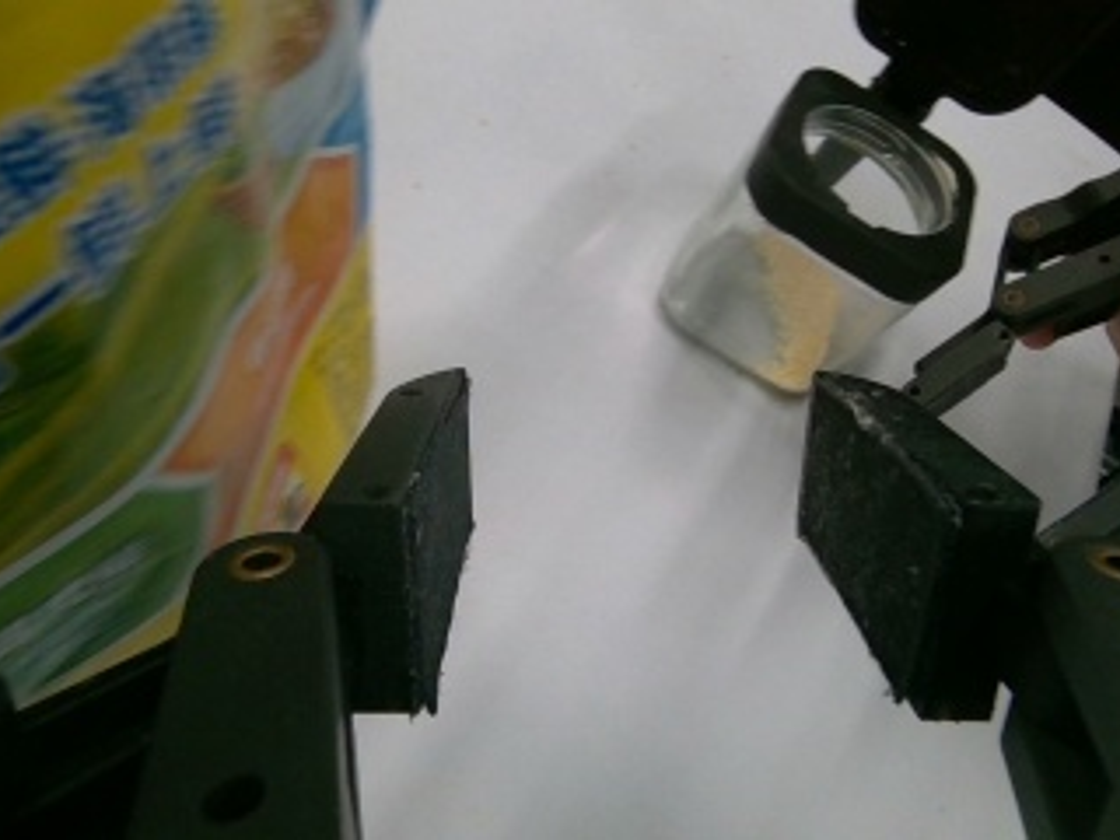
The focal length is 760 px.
Prompt: Assuming grippers parked at each side edge of the image and the closer one picks things up, will the right gripper pick up the black lid?
A. no B. yes
Response: B.

Prompt: Moving sideways, through which edge could the black lid leave the frame after the shorter trip: left or right?
A. left B. right
Response: B.

